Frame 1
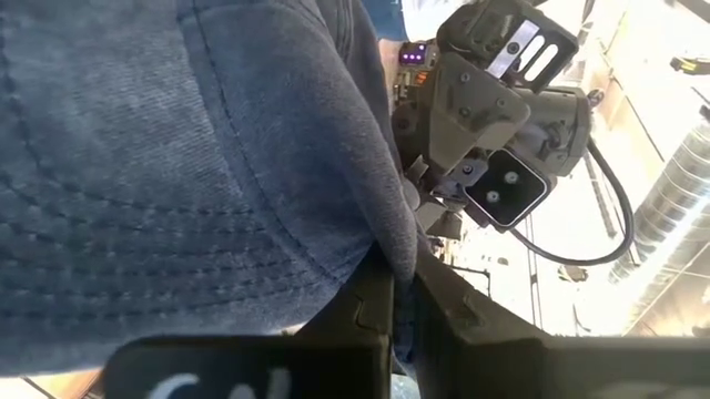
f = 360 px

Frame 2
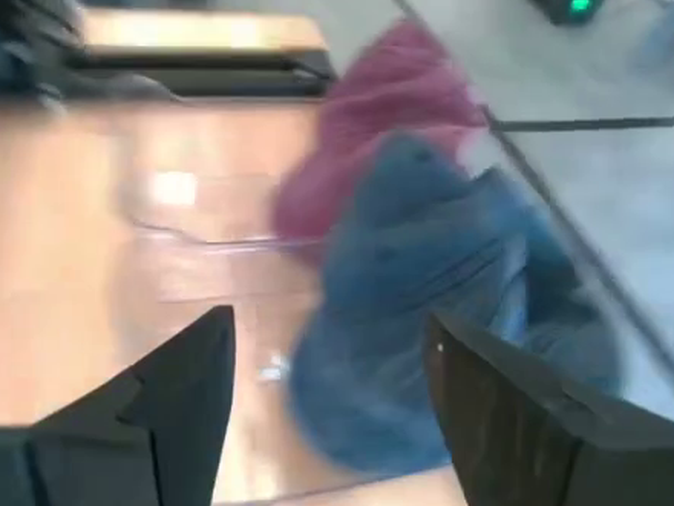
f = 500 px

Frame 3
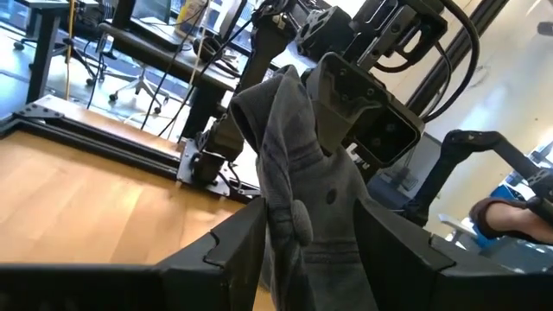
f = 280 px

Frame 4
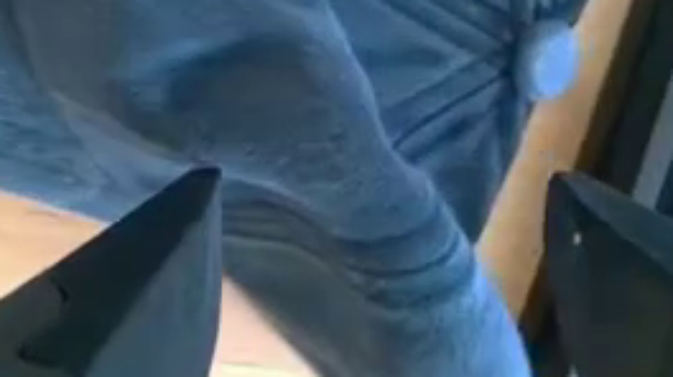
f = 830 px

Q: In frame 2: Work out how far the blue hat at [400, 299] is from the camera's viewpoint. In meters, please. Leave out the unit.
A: 0.27
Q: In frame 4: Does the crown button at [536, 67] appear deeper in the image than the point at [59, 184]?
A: yes
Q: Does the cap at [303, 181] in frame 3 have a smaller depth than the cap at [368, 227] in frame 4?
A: no
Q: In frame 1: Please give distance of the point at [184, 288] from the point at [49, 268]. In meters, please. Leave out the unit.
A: 0.03
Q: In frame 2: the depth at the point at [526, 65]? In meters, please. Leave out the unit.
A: 2.67
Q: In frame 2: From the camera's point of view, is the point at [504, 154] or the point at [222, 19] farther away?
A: point at [504, 154]
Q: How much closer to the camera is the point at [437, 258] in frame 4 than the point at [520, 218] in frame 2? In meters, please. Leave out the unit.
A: 0.16
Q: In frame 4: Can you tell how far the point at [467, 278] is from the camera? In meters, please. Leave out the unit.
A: 0.13
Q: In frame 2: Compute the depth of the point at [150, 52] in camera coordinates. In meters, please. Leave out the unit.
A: 0.56
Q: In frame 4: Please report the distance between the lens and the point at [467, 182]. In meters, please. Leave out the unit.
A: 0.17
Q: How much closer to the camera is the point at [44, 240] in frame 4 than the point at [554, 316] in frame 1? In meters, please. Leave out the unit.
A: 3.46
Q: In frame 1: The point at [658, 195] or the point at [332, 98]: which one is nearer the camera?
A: point at [332, 98]
